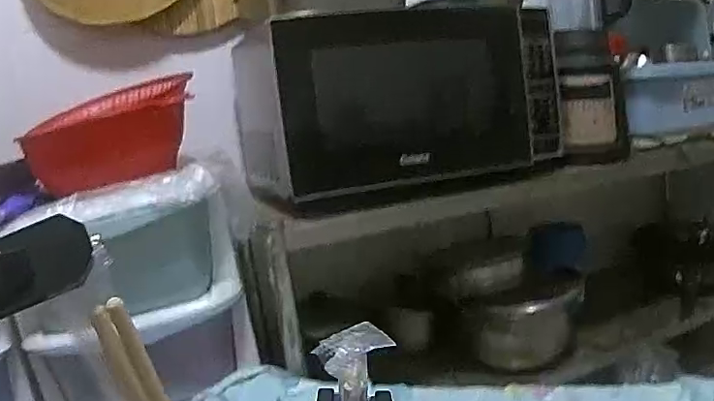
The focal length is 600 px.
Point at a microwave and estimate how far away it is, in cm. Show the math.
Pixel: (397, 103)
Endpoints: (390, 9), (403, 188)
Size in pixels = √((403 − 390)² + (188 − 9)²) = 179 px
Actual size ≈ 25.9 cm
Distance from the camera = focal length × actual size ÷ size in pixels = 600 × 25.9 ÷ 179 = 86.8 cm
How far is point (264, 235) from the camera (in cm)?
79.6
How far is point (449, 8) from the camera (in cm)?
80.8
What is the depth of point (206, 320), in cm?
86.1
